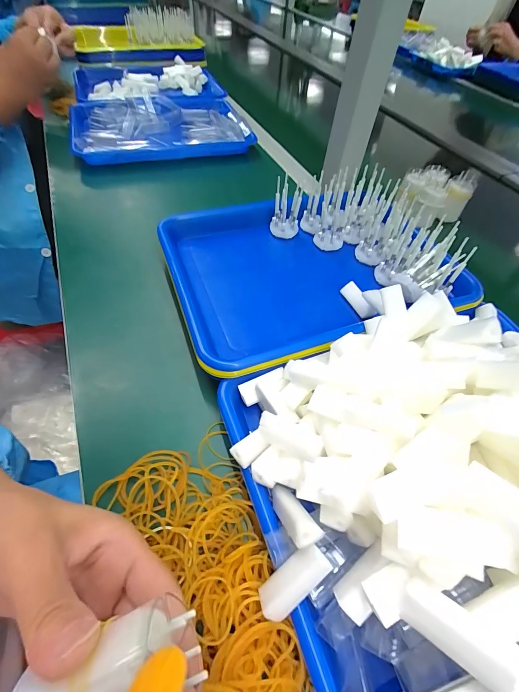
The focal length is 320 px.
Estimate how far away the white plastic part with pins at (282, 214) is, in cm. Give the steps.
Edges: (287, 174), (276, 238)
Actual size ~ 8.5 cm
Apparent size = sqrt((287 - 276)**2 + (238 - 174)**2) = 65 px
Distance from the camera = focal length * actual size / apparent size = 320 * 8.5 / 65 = 41.8 cm
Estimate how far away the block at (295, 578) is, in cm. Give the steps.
Edges: (321, 552), (262, 613)
Actual size ~ 5.1 cm
Apparent size = sqrt((321 - 262)**2 + (613 - 552)**2) = 85 px
Distance from the camera = focal length * actual size / apparent size = 320 * 5.1 / 85 = 19.2 cm
